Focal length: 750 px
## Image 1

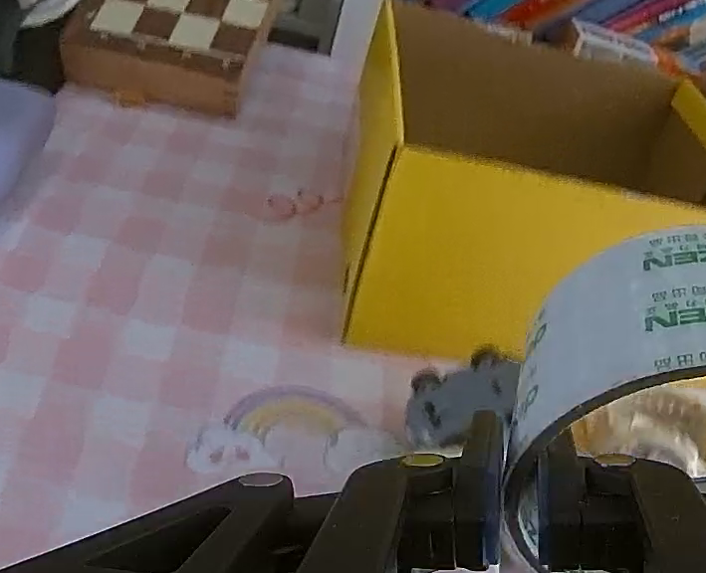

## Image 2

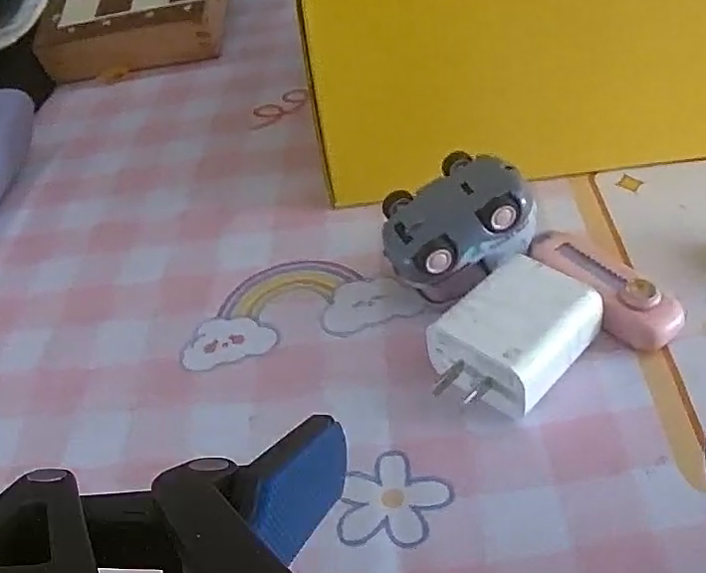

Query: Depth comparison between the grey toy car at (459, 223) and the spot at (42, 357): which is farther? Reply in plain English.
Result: The spot at (42, 357), it's more distant.
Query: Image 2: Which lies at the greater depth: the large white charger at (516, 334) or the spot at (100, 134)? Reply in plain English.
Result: The spot at (100, 134) is the farther one.
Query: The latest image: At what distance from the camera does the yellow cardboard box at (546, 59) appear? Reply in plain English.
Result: Estimated at 31.0 cm.
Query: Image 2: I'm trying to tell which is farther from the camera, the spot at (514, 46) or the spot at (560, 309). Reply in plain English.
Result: Probably the spot at (514, 46).
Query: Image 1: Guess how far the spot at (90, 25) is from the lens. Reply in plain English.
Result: Roughly 49.5 cm from the viewpoint.
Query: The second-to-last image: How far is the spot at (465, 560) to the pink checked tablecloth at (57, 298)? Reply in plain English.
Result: Around 31.0 cm, point to point.
